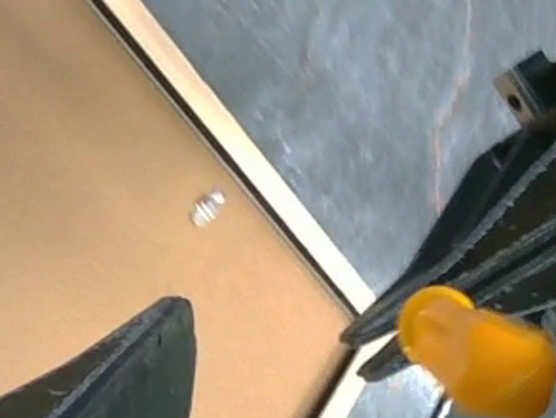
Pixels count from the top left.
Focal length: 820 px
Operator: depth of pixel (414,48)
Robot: About 0.515 metres.
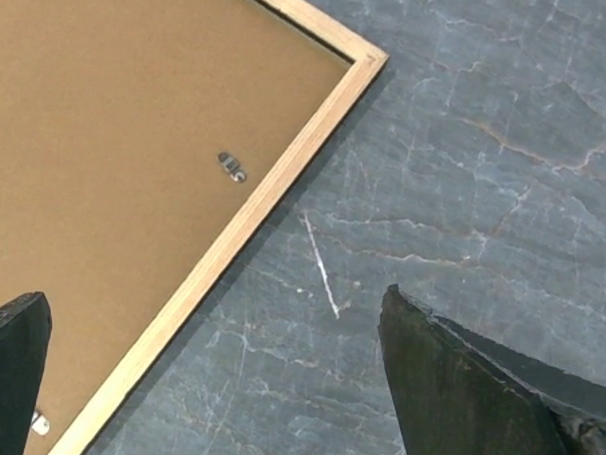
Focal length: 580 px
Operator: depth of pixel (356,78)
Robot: About 0.368 metres.
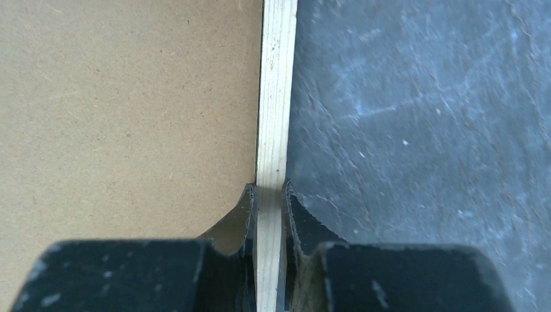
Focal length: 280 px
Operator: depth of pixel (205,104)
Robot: About 0.141 metres.
